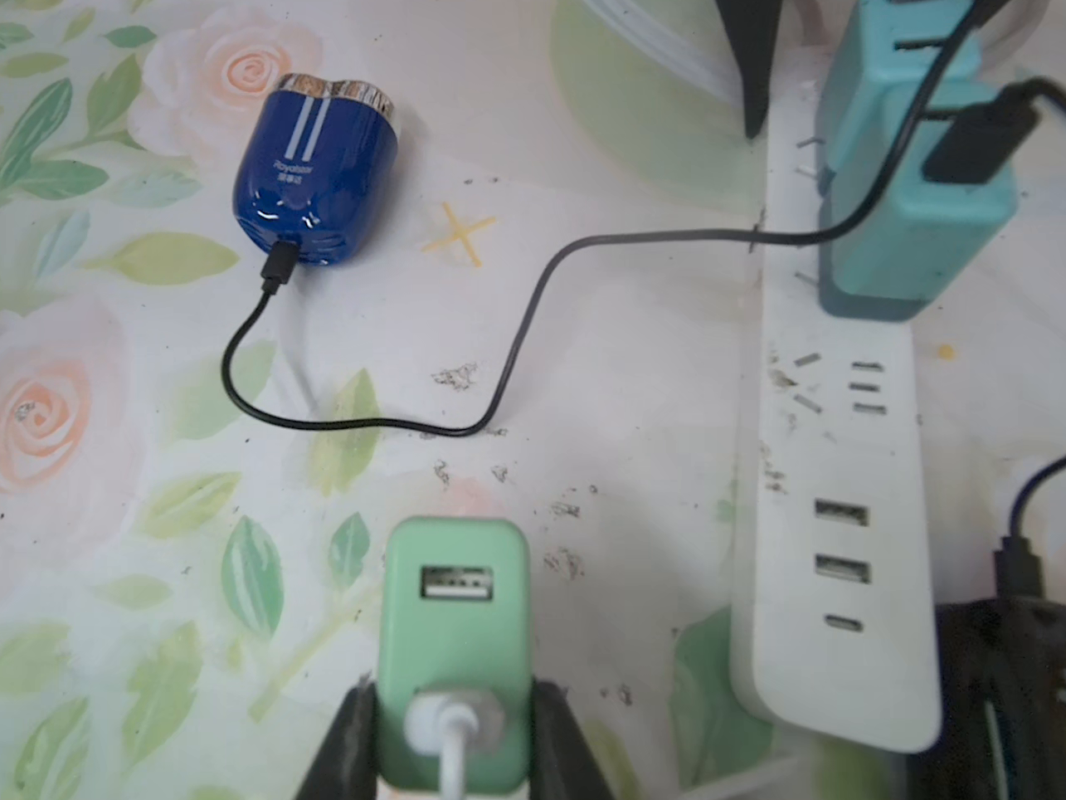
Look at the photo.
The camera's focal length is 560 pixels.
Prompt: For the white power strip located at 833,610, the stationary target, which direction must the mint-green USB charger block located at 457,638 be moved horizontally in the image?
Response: right

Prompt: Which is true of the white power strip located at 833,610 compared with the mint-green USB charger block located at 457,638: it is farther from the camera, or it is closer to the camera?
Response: farther

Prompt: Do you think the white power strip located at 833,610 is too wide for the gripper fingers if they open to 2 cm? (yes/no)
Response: yes

